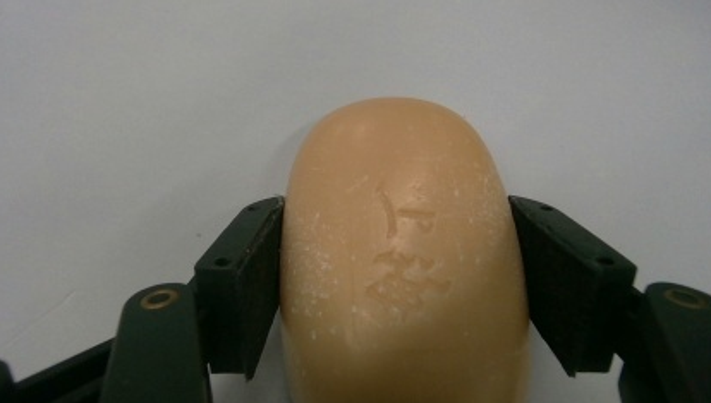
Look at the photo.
How far is the spot at pixel (589, 381) from where the picture was taken, in cm? A rough figure will do. Reply in plain English.
About 9 cm.
Please report the distance between the lens and the spot at pixel (504, 225). Answer in cm. A rough figure will do. Reply in plain English.
The depth is 8 cm.
Compare the depth of the spot at pixel (461, 60) and the spot at pixel (294, 290). Which is farther? Reply in plain English.
The spot at pixel (461, 60) is the farther one.
Determine the distance from the spot at pixel (294, 290) to the spot at pixel (694, 43). Answer in cm. A rough figure will do. Reply in plain English.
approx 17 cm
